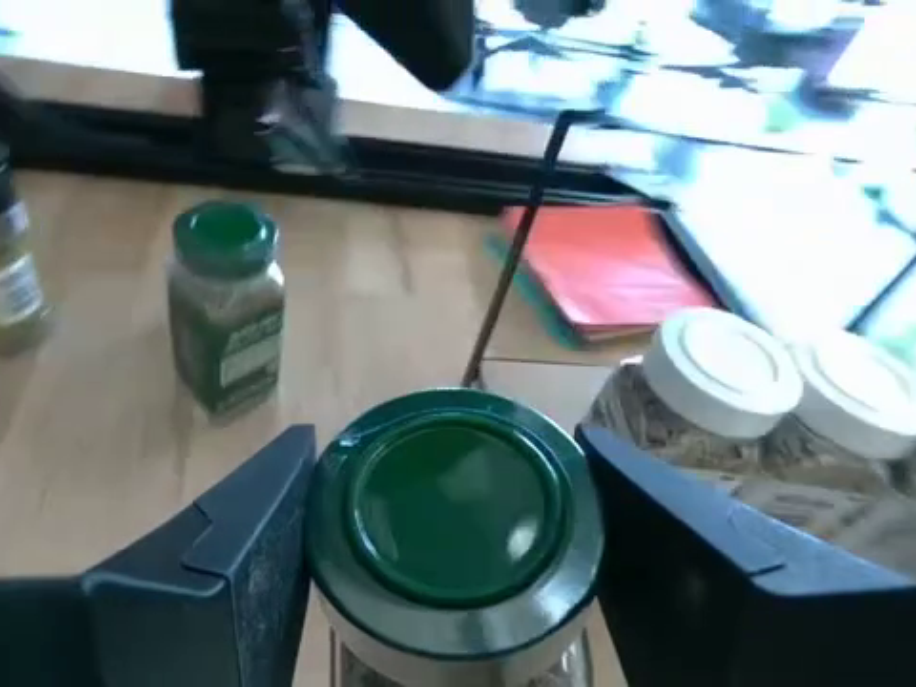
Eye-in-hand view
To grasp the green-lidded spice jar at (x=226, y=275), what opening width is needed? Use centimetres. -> Around 5.2 centimetres, I'd say.
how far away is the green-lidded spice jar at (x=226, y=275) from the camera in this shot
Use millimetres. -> 263 millimetres.
